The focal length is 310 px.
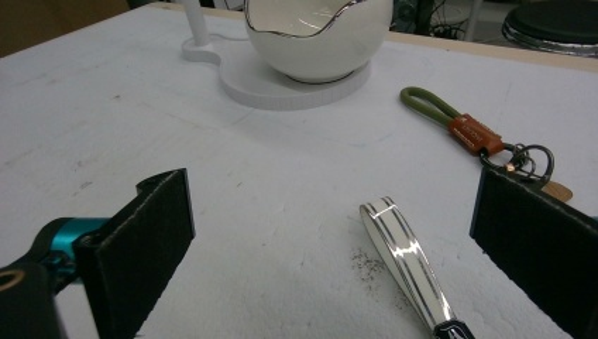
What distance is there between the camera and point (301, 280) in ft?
0.55

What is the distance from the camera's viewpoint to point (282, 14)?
32.0 cm

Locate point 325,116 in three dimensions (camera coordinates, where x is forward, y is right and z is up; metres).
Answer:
(0.277, 0.024, 0.047)

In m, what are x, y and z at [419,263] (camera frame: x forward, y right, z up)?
(0.158, 0.063, -0.049)

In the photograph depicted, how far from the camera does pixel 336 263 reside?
0.17 meters

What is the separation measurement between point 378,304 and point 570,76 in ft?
0.97

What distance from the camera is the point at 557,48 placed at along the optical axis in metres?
0.77

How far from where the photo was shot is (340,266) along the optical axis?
0.17 metres

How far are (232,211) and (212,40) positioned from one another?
11.42 inches

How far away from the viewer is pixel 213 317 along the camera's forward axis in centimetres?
15.9

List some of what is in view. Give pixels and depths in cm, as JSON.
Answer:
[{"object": "white strap", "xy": [405, 264], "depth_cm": 15.9}]

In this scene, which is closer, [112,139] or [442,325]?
[442,325]

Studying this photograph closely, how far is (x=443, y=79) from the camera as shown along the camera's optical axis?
0.995ft

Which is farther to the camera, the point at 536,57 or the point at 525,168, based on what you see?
the point at 536,57

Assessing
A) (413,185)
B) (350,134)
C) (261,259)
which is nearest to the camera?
(261,259)

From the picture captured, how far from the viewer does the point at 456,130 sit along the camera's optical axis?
0.23 metres

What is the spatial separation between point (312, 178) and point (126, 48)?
15.69 inches

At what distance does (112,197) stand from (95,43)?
1.281 ft
